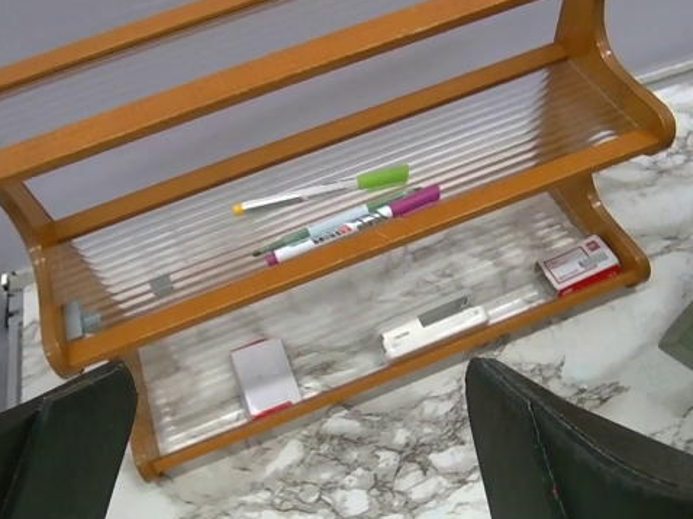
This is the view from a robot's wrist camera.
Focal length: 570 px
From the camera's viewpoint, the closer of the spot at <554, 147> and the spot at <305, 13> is the spot at <305, 13>.
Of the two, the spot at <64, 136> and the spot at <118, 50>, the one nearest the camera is the spot at <64, 136>.
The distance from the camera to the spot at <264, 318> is 57.7 centimeters.
